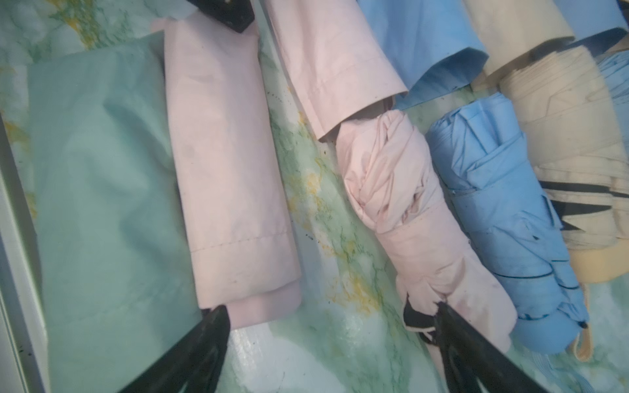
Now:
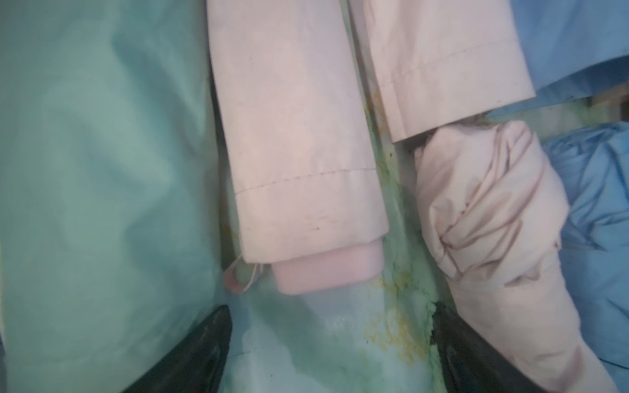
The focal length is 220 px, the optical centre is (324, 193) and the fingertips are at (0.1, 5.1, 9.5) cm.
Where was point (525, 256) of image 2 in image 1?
[401, 196]
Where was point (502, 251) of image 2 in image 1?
[388, 197]
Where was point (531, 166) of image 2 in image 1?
[400, 137]
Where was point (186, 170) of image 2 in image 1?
[160, 181]
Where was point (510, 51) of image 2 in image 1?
[377, 64]
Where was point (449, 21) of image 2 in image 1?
[334, 52]
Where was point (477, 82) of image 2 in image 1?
[356, 88]
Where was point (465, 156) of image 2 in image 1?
[357, 139]
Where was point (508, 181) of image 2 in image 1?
[385, 150]
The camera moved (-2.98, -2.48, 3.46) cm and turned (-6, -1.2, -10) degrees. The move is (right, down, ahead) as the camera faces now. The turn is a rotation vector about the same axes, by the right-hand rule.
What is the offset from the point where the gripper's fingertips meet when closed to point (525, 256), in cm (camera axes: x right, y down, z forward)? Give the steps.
Match in image 1: (401, 196)
Lens distortion: small
Corrected for the turn = (401, 196) rotated by (6, 1.2, 10) degrees = (407, 187)
Shift in x = 407 − 525 = -118 px
Pixels from centre = 407 − 324 = 83 px
Depth = (focal length × move right − pixels from centre × move ahead) ÷ shift = (220 × (-2.98) − 83 × 3.46) ÷ (-118) = (-655.6 − 287.18) ÷ (-118) = -942.78 ÷ (-118) = 8.0 cm
Right of the camera = (x − centre x) × depth ÷ focal length = (525 − 324) × 8.0 ÷ 220 = 7.3 cm
Down from the camera = (y − centre y) × depth ÷ focal length = (256 − 193) × 8.0 ÷ 220 = 2.3 cm
From the fingertips = (right, down, depth) − fingertips = (7.3, 2.3, 8.0) − (0.1, 5.1, 9.5) = (7.2, -2.8, -1.5) cm
Between the fingers? no
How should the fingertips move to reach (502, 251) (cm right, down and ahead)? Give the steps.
Match in image 1: (388, 197)
Lens distortion: small
Corrected for the turn = (388, 197) rotated by (6, 1.2, 10) degrees = (393, 186)
Shift in x = 393 − 502 = -109 px
Pixels from centre = 393 − 324 = 69 px
Depth = (focal length × move right − pixels from centre × move ahead) ÷ shift = (220 × (-2.98) − 69 × 3.46) ÷ (-109) = (-655.6 − 238.74) ÷ (-109) = -894.34 ÷ (-109) = 8.2 cm
Right of the camera ≈ 6.6 cm
Down from the camera ≈ 2.0 cm
From the fingertips = (right, down, depth) − fingertips = (6.6, 2.0, 8.2) − (0.1, 5.1, 9.5) = (6.5, -3.1, -1.3) cm
Between the fingers? no
